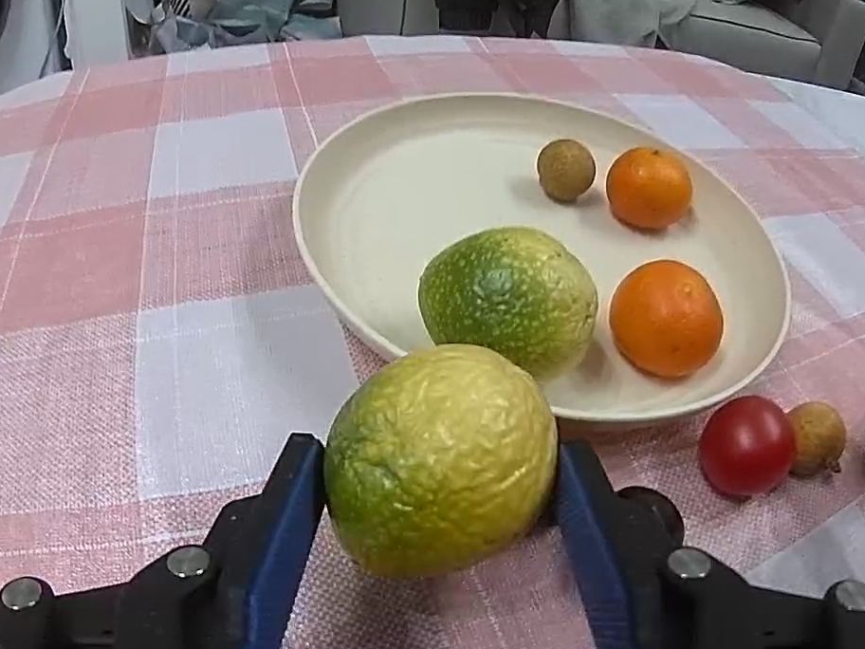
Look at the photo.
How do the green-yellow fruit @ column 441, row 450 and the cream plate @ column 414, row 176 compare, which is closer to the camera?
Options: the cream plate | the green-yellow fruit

the green-yellow fruit

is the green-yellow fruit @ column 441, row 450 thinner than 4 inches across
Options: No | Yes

Yes

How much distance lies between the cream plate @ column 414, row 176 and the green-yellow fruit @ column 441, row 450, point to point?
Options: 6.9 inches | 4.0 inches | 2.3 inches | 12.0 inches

6.9 inches

